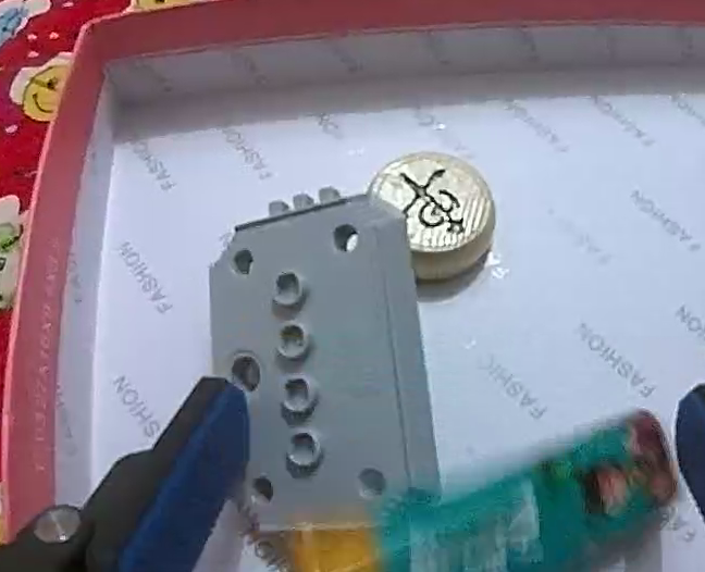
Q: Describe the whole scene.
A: A grey plastic block with studs and holes sits beside a round, pale disc with a black design on top. A blurry teal item with a yellow end lies in front of them, and blue-and-black gripper fingers reach in from the edges. Everything is inside a shallow container with a reddish-pink rim, next to a red patterned fabric with smiling faces.
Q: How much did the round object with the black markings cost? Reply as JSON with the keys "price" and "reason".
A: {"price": null, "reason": "The photo doesn't show what it cost, so I can't tell."}
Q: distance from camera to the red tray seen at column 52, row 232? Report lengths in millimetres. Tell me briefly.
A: About 137 mm.
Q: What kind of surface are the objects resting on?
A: They rest on the white inside of a shallow box or tray, which is printed with the repeated word "FASHION".
